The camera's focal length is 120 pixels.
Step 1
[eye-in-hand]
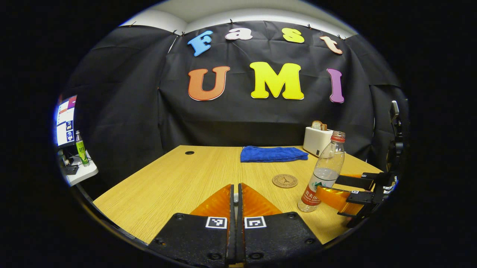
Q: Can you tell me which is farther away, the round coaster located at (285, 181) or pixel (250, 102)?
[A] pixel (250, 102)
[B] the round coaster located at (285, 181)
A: [A]
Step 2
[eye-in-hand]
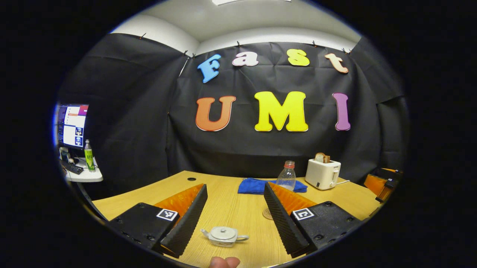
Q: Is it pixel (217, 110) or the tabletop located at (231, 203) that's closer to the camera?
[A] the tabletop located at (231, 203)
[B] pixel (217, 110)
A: [A]
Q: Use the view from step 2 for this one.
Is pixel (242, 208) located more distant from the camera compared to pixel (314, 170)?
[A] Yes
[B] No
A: [B]
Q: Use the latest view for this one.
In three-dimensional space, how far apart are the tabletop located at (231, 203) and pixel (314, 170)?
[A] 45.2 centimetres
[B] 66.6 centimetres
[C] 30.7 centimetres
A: [A]
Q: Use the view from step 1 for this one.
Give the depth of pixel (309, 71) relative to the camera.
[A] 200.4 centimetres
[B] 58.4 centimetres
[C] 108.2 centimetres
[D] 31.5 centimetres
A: [B]
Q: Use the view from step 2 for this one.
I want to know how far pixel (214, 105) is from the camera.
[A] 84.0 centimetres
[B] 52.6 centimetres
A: [A]
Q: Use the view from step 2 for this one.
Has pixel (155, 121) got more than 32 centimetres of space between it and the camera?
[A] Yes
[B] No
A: [A]
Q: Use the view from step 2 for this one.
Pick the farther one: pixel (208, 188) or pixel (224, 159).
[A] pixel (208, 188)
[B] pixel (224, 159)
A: [B]
